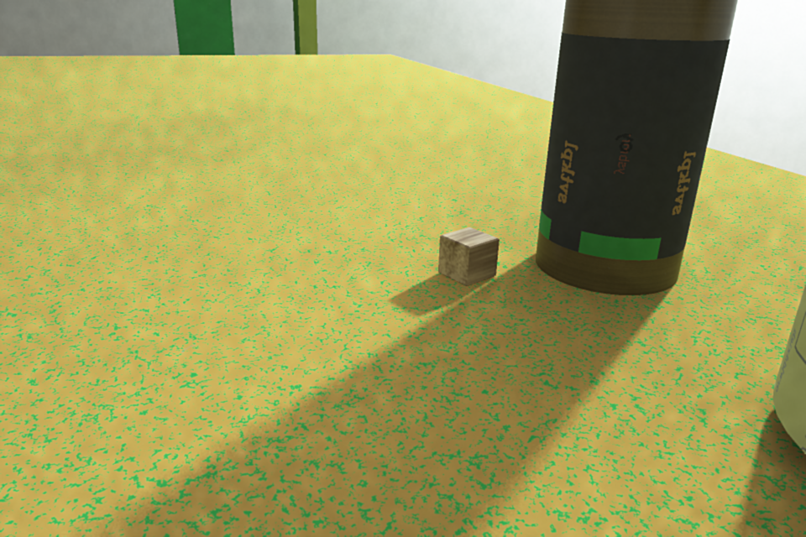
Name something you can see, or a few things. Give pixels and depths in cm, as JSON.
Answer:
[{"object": "cube", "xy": [468, 256], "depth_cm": 24.5}]

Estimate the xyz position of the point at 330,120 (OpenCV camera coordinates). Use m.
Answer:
(-0.066, -0.135, 0.571)

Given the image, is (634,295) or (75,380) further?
(634,295)

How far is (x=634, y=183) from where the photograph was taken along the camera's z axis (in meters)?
0.23

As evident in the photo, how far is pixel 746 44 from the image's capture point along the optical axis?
86.48 inches

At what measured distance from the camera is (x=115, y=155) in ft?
1.42

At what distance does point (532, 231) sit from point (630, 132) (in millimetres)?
96

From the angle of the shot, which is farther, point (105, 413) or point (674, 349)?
point (674, 349)

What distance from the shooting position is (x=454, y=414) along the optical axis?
17.3 centimetres

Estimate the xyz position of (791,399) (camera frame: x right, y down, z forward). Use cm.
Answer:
(9.8, 3.3, 15.9)

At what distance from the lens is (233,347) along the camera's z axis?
0.665 ft

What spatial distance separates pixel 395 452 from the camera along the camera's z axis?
15.8 cm

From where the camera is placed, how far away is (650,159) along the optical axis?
22.4 cm

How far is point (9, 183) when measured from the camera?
1.199 ft

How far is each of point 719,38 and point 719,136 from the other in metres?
2.41

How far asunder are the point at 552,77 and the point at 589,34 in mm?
2290

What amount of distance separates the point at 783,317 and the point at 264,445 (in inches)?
7.56
